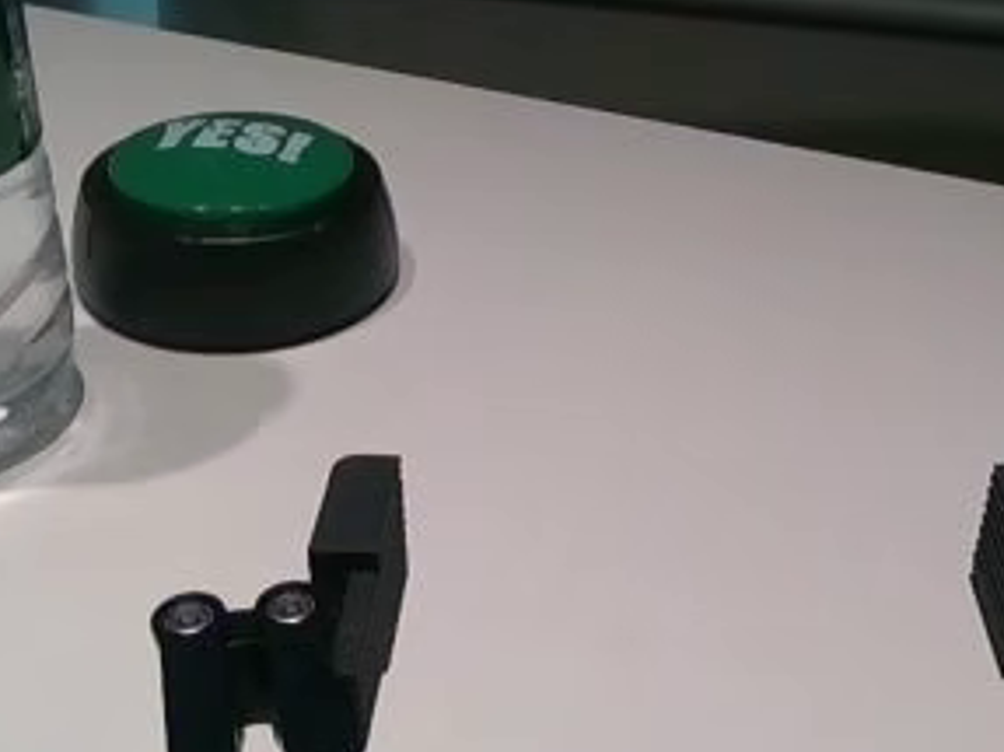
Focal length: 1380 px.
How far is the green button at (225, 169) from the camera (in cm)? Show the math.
Actual span ≈ 5.9 cm
Opposite edges: (110, 169), (351, 169)
Span in the image = 351 - 110 = 241 px
Distance = focal length · actual span / span in the image = 1380 · 5.9 / 241 = 33.8 cm
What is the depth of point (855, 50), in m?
0.81
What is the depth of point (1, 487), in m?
0.29
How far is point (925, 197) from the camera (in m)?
0.44
